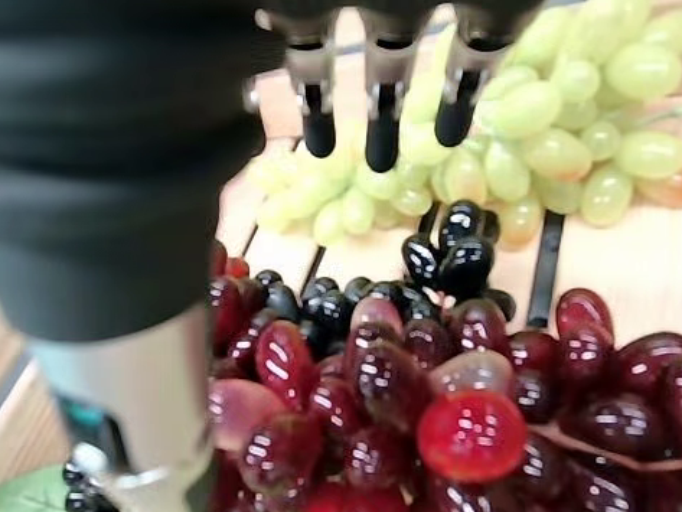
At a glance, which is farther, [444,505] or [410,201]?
[410,201]

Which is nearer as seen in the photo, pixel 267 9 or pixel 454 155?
pixel 267 9

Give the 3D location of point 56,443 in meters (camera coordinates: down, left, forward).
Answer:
(0.132, 0.200, 0.313)

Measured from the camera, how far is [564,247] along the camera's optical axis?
0.810ft

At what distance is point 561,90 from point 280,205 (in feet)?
0.591

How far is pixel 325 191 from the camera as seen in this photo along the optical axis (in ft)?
0.948

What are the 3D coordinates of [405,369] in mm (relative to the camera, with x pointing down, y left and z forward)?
(33, -19, 132)

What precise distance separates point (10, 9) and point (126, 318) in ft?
0.128

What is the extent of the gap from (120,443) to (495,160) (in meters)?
0.201

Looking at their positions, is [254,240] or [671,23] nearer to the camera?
[671,23]

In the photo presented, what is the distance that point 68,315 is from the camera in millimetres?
61

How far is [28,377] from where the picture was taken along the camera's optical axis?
300mm

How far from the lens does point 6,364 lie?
0.291 metres

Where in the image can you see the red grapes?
(488, 429)

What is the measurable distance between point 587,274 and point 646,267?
24mm

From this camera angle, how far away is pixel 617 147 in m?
0.224

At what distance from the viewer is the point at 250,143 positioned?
0.062m

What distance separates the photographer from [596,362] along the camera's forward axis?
0.528ft
